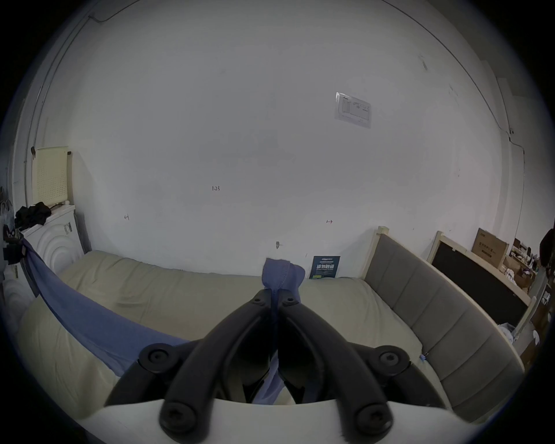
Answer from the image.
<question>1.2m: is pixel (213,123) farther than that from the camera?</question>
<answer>No.</answer>
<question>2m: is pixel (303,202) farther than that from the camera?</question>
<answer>No.</answer>
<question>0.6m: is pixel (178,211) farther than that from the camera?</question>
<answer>Yes.</answer>
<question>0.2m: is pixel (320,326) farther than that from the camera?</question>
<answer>No.</answer>
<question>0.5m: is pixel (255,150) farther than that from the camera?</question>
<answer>Yes.</answer>
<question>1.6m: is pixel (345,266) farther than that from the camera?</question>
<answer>No.</answer>
